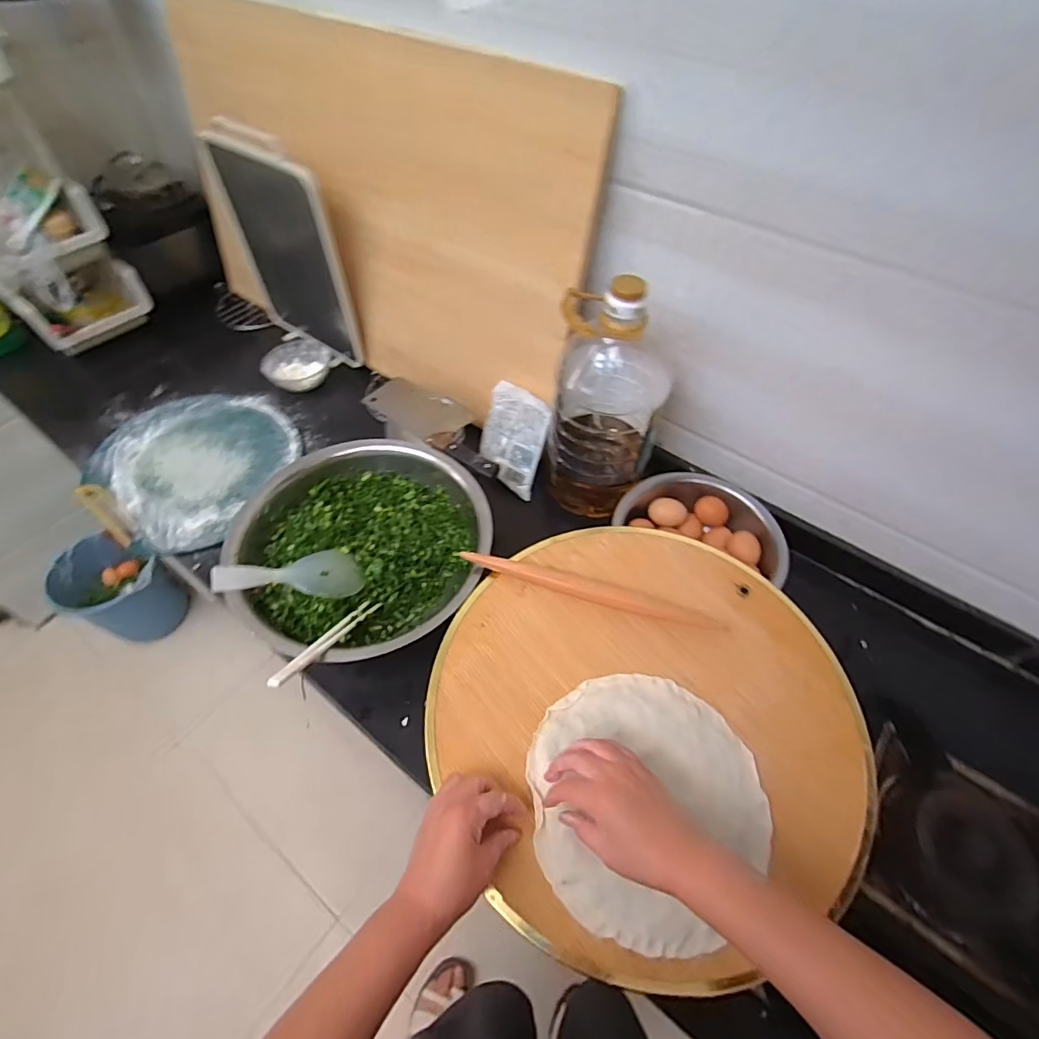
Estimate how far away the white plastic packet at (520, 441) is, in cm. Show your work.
Edges: (525, 390), (502, 483)
Physical span across the view ≈ 15.5 cm
Span in pixels = √((525 − 502)² + (483 − 390)²) = 96 px
Focal length ≈ 520 px
Distance from the camera = focal length × physical span / span in pixels = 520 × 15.5 / 96 = 84.0 cm
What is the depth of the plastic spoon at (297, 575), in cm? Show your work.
Edges: (211, 573), (363, 573)
Physical span across the view ≈ 19.7 cm
Span in pixels = 363 − 211 = 152 px
Distance from the camera = focal length × physical span / span in pixels = 520 × 19.7 / 152 = 67.4 cm
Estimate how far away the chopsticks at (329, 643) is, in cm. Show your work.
Edges: (270, 688), (373, 603)
Physical span across the view ≈ 15.8 cm
Span in pixels = √((373 − 270)² + (688 − 603)²) = 134 px
Distance from the camera = focal length × physical span / span in pixels = 520 × 15.8 / 134 = 61.3 cm
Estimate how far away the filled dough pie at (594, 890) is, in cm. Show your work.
Edges: (647, 674), (647, 958)
Physical span across the view ≈ 27.1 cm
Span in pixels = 958 − 674 = 284 px
Distance from the camera = focal length × physical span / span in pixels = 520 × 27.1 / 284 = 49.6 cm
